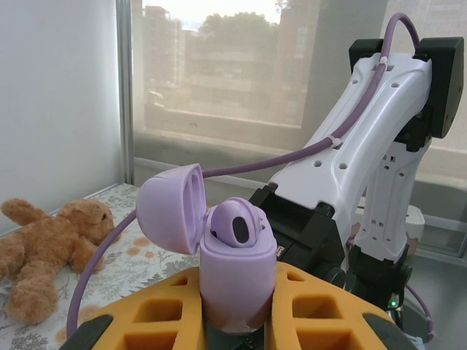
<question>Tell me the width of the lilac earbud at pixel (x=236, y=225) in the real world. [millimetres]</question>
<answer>13 mm</answer>
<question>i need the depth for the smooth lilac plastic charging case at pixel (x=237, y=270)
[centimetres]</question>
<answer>6.6 cm</answer>
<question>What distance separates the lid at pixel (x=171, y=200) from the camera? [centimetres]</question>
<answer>7.1 cm</answer>
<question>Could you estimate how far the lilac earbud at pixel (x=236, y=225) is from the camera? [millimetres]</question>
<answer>70 mm</answer>
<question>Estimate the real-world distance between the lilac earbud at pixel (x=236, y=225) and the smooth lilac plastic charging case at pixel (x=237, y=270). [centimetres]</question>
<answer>1.0 cm</answer>
